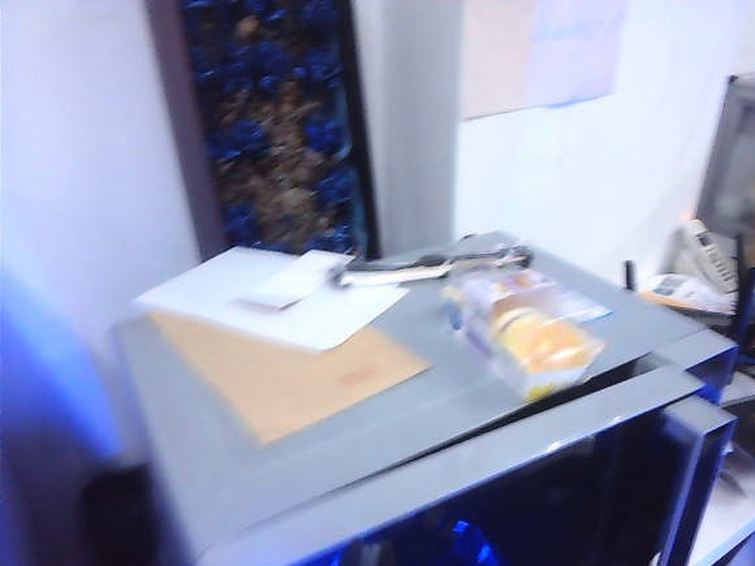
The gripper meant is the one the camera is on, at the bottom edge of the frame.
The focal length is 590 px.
Q: Left or right: where is the brown envelope seen at 280,371 relative to the jaws? Reply in plain English.
A: Left!
Q: How far should the end effector advance along its axis to be level with the brown envelope seen at 280,371, in m? Reply in plain English.
A: The brown envelope seen at 280,371: 0.310 meters.
